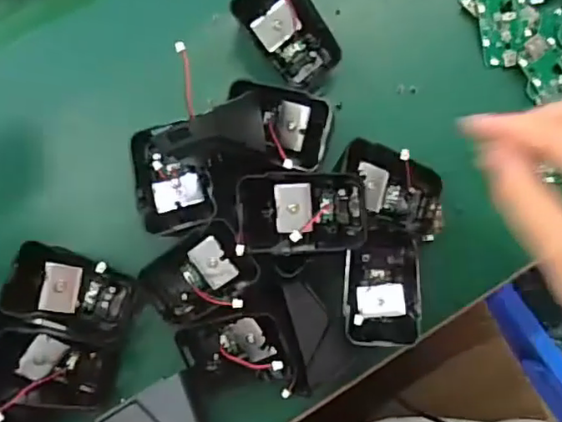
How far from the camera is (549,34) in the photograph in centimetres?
38.4

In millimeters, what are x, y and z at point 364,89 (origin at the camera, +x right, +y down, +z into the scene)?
(55, -80, 385)

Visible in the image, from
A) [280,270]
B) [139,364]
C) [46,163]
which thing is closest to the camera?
[280,270]

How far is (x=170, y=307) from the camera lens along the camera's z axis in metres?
0.360

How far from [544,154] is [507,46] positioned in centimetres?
15.3

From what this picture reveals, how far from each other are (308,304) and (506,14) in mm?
230

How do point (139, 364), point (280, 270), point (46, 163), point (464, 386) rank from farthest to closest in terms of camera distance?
point (464, 386) > point (46, 163) > point (139, 364) > point (280, 270)

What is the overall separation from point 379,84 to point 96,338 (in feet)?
0.779

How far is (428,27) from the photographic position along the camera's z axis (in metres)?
0.390

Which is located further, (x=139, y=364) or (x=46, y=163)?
(x=46, y=163)

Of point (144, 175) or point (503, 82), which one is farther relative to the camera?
point (503, 82)

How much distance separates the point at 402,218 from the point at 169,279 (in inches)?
5.90

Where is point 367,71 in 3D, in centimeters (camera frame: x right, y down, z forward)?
(5.7, -9.2, 38.5)

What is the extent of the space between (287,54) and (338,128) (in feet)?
0.188

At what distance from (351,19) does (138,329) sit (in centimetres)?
24.3

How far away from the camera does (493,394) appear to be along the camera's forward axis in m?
0.475

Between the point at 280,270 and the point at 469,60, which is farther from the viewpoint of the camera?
the point at 469,60

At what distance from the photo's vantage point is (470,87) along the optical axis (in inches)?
15.29

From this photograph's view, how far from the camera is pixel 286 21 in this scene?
0.367m

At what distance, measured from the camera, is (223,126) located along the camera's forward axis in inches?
12.37

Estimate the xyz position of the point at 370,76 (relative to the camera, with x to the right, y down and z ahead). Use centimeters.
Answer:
(5.9, -8.9, 38.5)

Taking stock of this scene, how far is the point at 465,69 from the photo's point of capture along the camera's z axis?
0.389 meters

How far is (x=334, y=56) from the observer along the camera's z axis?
367 mm
